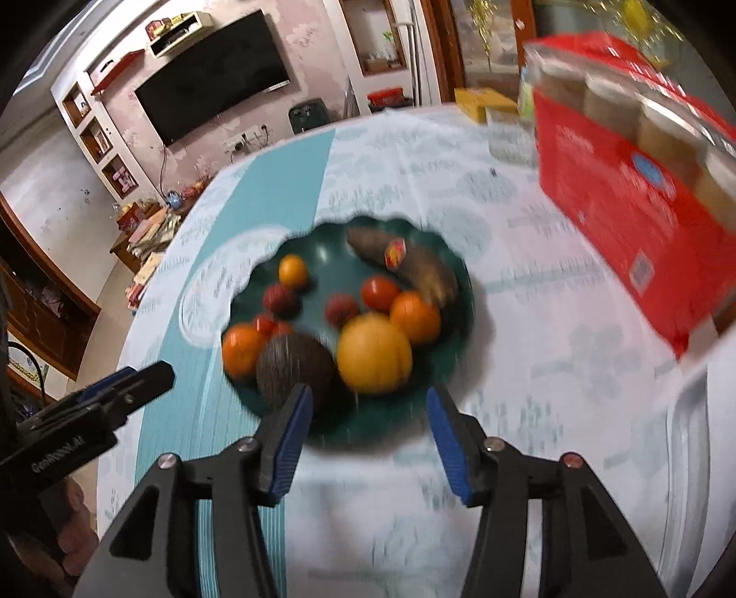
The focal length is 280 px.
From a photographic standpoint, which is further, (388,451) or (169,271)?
(169,271)

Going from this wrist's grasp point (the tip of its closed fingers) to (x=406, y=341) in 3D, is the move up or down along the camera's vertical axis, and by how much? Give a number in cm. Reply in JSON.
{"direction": "up", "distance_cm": 2.0}

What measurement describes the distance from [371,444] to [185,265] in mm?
433

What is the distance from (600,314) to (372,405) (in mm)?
227

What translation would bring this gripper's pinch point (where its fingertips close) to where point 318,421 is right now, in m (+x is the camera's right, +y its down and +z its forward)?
(-0.040, 0.043, 0.073)

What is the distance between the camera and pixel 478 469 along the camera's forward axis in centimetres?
6.5

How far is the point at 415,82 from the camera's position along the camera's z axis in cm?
116.7

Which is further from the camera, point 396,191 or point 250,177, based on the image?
point 250,177

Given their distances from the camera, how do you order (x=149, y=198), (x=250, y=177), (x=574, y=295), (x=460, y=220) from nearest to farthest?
1. (x=574, y=295)
2. (x=460, y=220)
3. (x=250, y=177)
4. (x=149, y=198)

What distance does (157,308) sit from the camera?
0.373 metres

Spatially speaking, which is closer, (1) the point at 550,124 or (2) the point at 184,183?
(1) the point at 550,124

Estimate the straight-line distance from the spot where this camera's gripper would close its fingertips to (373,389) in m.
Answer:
0.060

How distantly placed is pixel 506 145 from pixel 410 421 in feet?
1.390

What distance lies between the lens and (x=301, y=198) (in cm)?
42.0

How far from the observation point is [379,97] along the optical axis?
1184 millimetres

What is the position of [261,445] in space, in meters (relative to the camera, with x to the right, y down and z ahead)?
(-0.033, 0.040, 0.076)

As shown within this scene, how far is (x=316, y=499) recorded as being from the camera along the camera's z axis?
18.1cm

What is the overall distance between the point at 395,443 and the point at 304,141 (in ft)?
2.295

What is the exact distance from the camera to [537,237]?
26.7 centimetres

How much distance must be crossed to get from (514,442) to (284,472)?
170 millimetres

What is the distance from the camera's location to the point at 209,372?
0.894ft

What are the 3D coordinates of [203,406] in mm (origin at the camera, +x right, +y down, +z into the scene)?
(-176, 95, 250)

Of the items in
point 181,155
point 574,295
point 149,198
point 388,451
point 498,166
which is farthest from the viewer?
point 149,198

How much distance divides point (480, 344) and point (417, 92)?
165.9 cm

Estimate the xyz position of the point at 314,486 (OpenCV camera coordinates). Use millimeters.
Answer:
(-43, 132, 187)

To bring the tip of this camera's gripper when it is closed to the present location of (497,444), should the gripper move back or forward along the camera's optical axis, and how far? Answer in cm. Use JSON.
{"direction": "back", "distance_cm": 5.7}

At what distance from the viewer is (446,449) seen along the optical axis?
85mm
